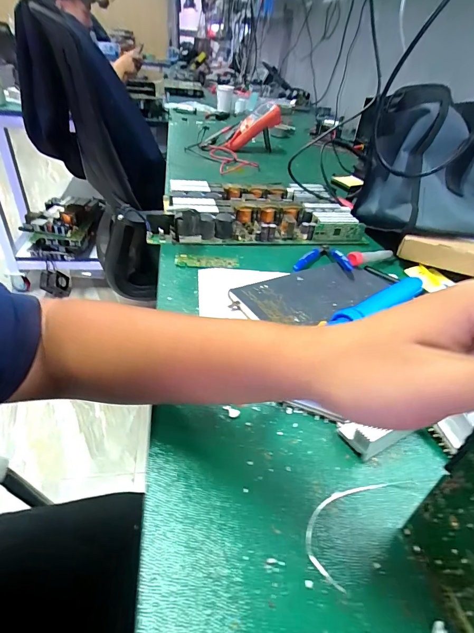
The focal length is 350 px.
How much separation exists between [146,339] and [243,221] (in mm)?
402

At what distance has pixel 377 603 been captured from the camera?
20.9cm

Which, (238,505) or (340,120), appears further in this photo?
(340,120)

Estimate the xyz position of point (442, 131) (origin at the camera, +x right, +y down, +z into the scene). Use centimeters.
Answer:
(31.1, -27.9, 53.4)

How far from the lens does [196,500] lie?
24.6 centimetres

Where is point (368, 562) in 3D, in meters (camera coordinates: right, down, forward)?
(0.084, 0.157, 0.225)

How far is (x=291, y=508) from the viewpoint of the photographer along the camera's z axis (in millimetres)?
248

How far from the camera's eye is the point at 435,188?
1.747 ft

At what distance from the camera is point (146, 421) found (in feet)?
3.752

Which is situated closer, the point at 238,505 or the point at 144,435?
the point at 238,505

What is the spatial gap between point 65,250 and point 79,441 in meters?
0.874

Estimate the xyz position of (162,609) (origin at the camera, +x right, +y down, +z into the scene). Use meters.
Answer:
(-0.042, 0.164, 0.198)

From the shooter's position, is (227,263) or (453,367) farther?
(227,263)

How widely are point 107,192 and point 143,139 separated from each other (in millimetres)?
193

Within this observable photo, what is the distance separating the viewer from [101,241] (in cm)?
112.7

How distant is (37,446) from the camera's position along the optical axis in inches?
42.92

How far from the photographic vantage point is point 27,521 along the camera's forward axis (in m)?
0.423

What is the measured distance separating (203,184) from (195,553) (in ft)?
1.993

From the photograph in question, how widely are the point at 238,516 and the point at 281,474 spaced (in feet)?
0.148

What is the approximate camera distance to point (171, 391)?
258mm

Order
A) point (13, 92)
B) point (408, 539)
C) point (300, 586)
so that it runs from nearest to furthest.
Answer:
point (300, 586) → point (408, 539) → point (13, 92)

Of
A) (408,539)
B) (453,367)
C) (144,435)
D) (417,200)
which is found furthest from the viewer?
(144,435)

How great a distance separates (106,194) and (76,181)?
1.337 metres
